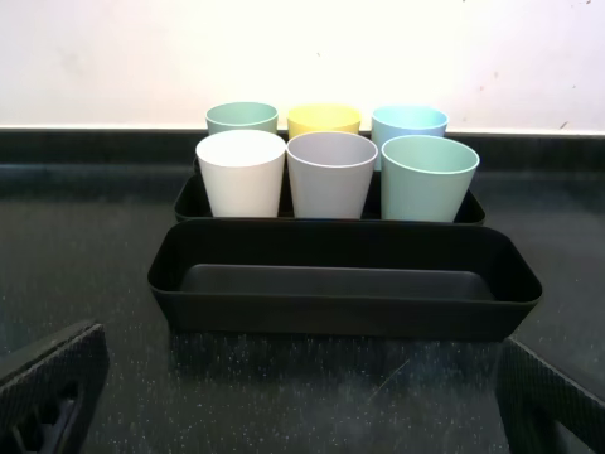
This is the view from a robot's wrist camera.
> which is tinier in reality, the cup near (x=435, y=174) or the black tray near (x=371, y=278)?
cup
> Toward the black tray near (x=371, y=278) in the image: is the cup near (x=435, y=174) moved up or down?
down
> To be centred horizontally in the shot, must the cup near (x=435, y=174) move to the right or to the left?
left
